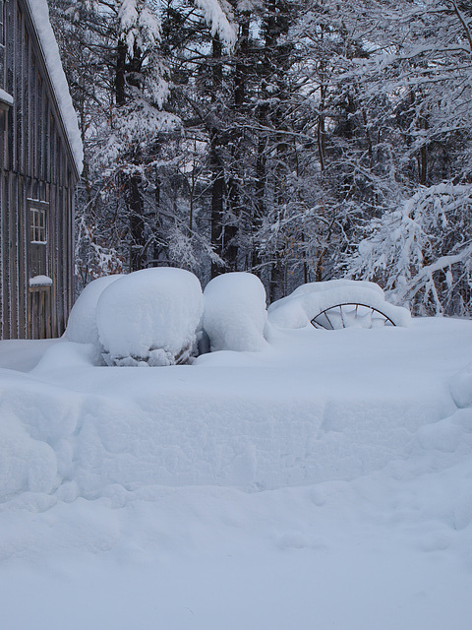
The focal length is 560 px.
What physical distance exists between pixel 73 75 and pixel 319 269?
832 centimetres

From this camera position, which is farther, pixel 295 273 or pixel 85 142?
pixel 295 273

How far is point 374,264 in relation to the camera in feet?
34.4

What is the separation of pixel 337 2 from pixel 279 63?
3.43 meters

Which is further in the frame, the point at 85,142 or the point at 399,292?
the point at 85,142

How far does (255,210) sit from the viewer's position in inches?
677

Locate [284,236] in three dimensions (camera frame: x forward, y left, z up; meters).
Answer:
(15.49, -1.36, 2.18)

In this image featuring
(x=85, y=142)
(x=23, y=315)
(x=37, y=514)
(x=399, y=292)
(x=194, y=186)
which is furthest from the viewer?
(x=194, y=186)

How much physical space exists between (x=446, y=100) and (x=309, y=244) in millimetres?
5334

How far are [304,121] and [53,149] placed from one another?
1001 cm

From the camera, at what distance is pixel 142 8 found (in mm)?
12797

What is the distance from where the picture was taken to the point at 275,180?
58.3 ft

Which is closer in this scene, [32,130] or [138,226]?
[32,130]

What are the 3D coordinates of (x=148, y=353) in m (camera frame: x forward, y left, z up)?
(5.04, 0.79, -0.35)

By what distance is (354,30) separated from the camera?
42.7ft

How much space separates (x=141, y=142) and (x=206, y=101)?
322 cm

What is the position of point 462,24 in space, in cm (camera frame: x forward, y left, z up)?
(1045, -426, 547)

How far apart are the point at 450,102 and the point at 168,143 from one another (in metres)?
7.43

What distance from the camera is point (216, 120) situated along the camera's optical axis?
15711mm

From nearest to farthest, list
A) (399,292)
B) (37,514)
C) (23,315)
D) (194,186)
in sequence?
(37,514) < (23,315) < (399,292) < (194,186)

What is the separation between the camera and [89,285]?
693 centimetres

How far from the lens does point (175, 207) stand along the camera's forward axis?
1972 centimetres

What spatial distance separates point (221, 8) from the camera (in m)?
14.3
